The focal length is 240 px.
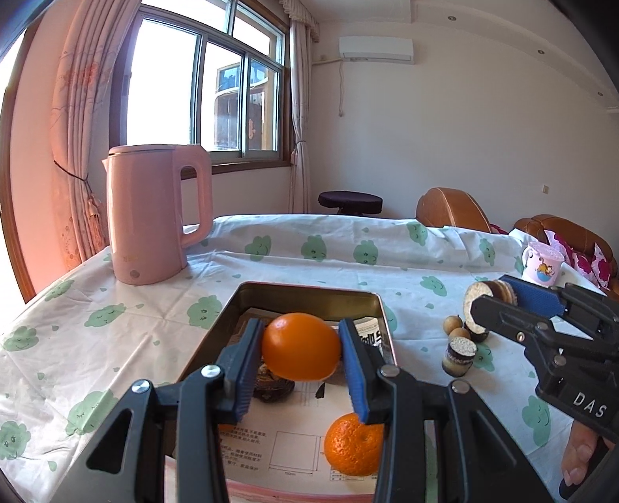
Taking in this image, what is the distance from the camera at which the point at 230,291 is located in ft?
1.03

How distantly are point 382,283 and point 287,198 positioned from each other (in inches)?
84.90

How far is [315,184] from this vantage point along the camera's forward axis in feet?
8.56

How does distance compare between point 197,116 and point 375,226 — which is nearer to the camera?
point 375,226

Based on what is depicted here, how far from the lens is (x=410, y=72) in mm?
1857

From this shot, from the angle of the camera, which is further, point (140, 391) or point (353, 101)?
point (353, 101)

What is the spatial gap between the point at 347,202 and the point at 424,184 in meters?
0.94

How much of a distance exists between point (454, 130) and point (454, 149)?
0.21 metres

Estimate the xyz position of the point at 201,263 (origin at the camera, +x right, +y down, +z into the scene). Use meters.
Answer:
(-0.186, 0.019, 0.388)

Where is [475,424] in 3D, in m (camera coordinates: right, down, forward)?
(0.053, 0.052, 0.047)

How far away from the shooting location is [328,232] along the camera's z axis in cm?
43.5

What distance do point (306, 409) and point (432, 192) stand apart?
1801 millimetres

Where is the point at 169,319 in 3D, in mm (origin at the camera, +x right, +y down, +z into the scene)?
(-167, 79, 245)

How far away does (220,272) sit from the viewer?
14.17 inches

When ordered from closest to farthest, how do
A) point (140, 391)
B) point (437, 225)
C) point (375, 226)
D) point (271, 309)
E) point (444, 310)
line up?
point (140, 391), point (271, 309), point (444, 310), point (375, 226), point (437, 225)

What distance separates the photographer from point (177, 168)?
31.5cm

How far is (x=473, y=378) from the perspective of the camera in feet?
0.57

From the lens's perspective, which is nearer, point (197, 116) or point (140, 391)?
point (140, 391)

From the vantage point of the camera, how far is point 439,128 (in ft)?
6.51

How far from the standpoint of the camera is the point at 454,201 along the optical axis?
4.198 ft

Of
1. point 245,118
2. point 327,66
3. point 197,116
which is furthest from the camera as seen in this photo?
point 327,66

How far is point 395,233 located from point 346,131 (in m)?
2.27

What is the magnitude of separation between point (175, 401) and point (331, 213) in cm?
241.3
